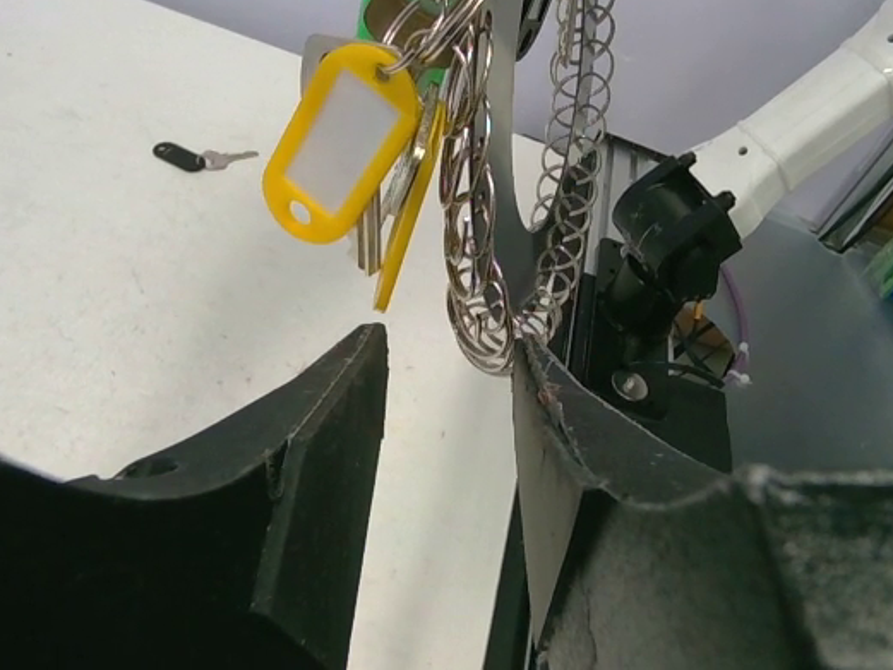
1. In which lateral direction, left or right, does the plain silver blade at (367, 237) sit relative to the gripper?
Pretty sure it's left.
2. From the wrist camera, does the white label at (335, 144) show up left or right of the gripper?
left
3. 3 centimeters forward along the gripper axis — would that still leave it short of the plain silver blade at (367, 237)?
No
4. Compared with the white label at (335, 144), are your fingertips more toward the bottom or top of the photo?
The fingertips are closer to the bottom edge than the white label at (335, 144).
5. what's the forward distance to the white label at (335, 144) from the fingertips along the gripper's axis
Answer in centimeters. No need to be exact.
Close to 2 centimeters.
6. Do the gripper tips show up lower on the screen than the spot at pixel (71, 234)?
Yes.
